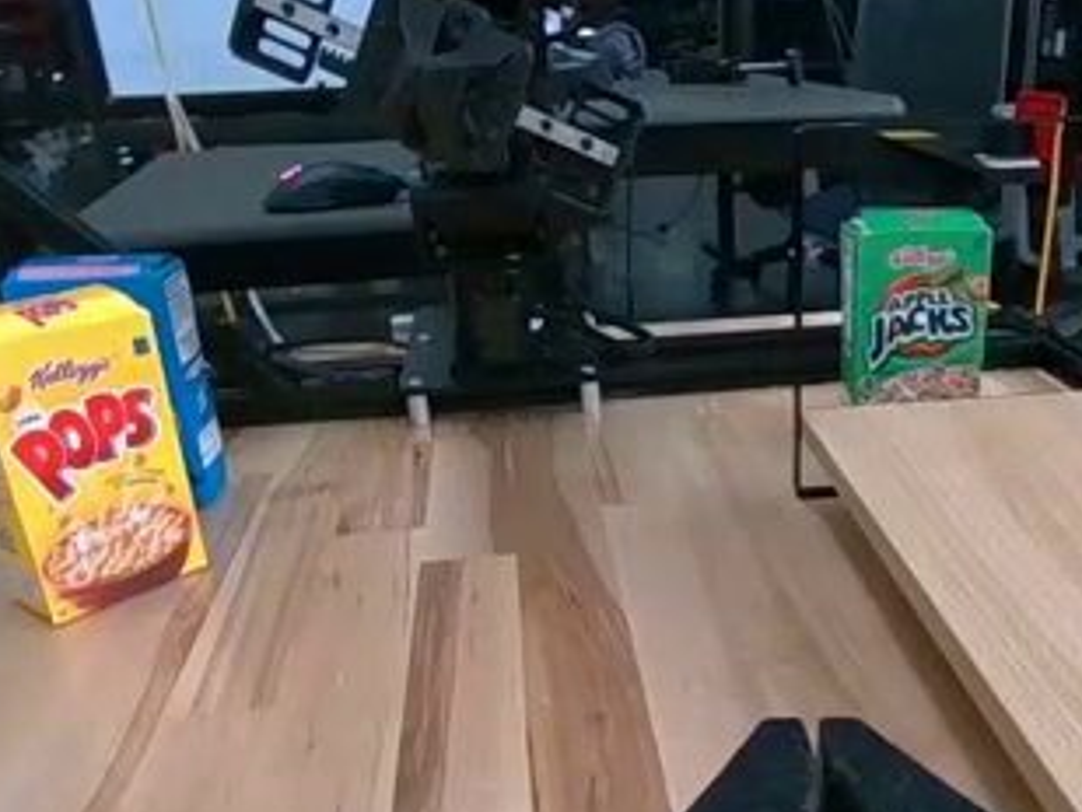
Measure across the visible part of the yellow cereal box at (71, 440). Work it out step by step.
True span ≈ 12.8 cm
Endpoints: (28, 297), (119, 595)
Span in pixels = √((119 − 28)² + (595 − 297)²) = 312 px
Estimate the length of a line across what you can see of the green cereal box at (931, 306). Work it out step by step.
True span ≈ 7.7 cm
Endpoints: (845, 306), (985, 306)
Span in pixels = 985 − 845 = 140 px
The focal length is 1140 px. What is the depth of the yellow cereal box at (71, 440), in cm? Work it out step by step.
Distance from the camera = focal length × true span / span in pixels = 1140 × 12.8 / 312 = 46.8 cm
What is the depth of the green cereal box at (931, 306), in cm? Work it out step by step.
Distance from the camera = focal length × true span / span in pixels = 1140 × 7.7 / 140 = 62.7 cm
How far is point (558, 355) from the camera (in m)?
0.732
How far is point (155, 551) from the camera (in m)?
0.505
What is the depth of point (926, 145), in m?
2.758
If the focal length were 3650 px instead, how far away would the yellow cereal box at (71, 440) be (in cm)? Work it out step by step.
Distance from the camera = focal length × true span / span in pixels = 3650 × 12.8 / 312 = 149.7 cm
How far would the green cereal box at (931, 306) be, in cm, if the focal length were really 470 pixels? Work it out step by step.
Distance from the camera = focal length × true span / span in pixels = 470 × 7.7 / 140 = 25.9 cm
